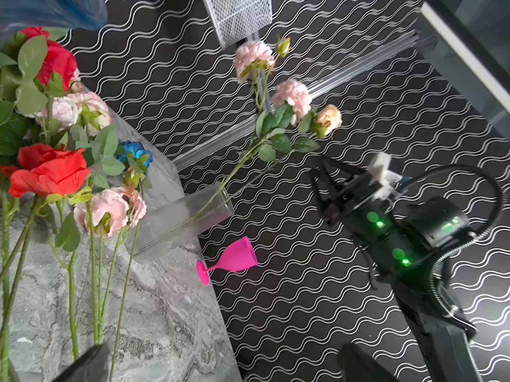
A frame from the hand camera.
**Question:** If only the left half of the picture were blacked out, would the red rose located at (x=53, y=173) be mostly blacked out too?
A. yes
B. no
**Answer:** A

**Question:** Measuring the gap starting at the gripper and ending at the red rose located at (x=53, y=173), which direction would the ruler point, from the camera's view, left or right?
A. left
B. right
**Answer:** A

